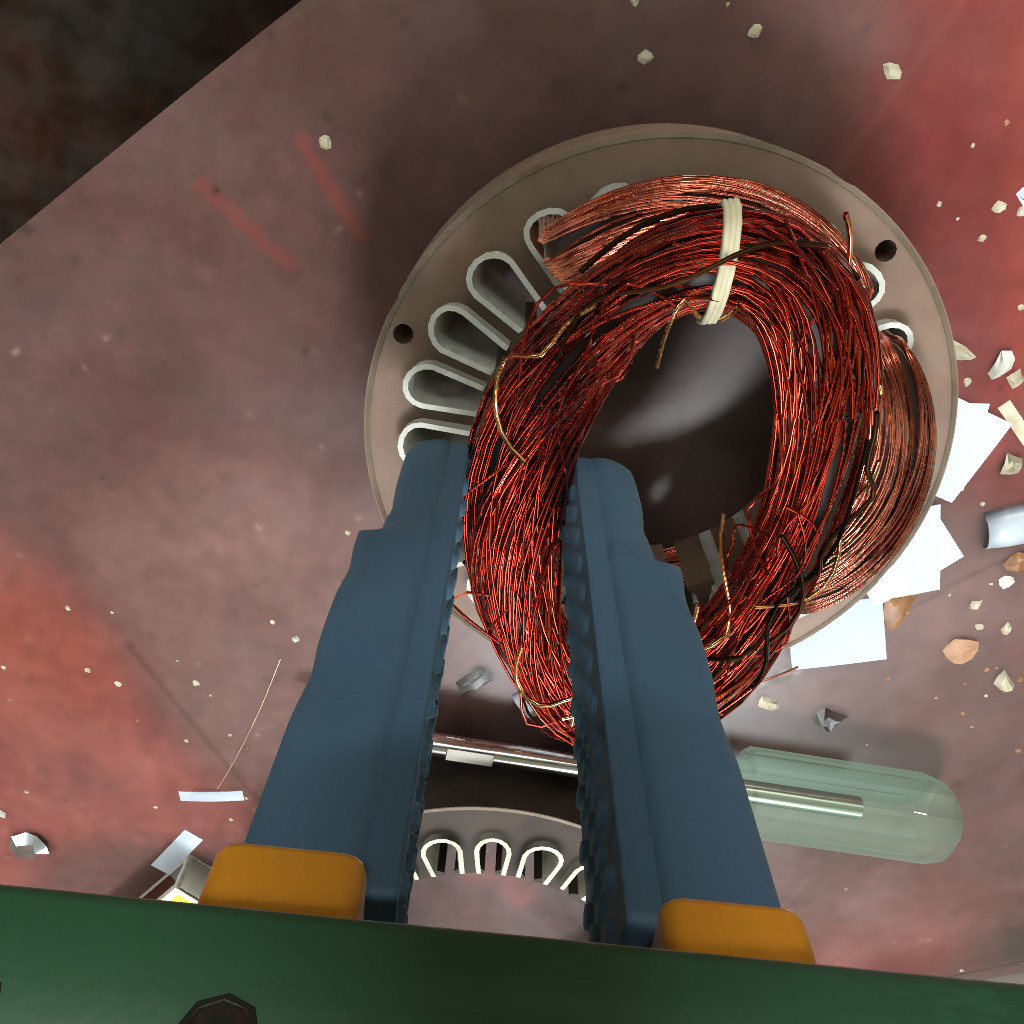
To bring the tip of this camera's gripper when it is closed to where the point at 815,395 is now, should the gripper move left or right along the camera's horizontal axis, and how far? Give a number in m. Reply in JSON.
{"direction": "right", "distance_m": 0.050}

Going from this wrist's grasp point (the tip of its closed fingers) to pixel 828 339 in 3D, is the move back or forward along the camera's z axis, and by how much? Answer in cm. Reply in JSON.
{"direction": "back", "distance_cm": 2.4}

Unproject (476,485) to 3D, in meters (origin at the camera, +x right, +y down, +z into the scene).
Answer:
(-0.006, -0.005, 0.156)

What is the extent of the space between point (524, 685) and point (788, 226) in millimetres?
97

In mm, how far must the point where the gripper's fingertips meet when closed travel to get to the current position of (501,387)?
23

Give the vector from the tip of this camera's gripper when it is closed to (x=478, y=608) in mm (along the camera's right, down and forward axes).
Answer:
(-7, 23, 4)

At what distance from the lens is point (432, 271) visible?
0.177 metres

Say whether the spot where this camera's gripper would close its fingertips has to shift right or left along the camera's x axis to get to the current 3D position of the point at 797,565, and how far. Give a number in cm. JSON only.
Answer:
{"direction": "right", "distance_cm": 5.1}

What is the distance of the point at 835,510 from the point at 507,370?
0.065 m

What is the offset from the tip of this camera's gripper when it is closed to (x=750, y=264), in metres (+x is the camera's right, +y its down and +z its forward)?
(0.036, -0.034, -0.030)

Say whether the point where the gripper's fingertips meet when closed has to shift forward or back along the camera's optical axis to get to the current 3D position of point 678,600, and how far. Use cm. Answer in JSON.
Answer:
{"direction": "back", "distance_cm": 4.6}

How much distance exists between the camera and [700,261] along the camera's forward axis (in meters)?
0.138

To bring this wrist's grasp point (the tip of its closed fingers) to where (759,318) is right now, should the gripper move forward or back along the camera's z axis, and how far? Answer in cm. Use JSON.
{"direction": "back", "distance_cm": 2.4}

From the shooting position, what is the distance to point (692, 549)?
0.729 ft

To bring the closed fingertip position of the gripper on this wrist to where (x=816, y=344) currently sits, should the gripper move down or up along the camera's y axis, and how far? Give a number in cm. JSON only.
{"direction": "up", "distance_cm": 2.3}

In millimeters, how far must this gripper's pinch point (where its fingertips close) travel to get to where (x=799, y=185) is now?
79

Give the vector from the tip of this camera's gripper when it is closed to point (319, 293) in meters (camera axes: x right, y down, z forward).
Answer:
(-0.047, -0.049, 0.046)

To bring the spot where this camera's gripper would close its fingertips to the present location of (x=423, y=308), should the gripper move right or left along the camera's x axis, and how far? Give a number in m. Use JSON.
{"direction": "left", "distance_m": 0.019}

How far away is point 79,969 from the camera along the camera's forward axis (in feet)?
0.179

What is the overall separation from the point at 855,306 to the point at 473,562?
0.261ft
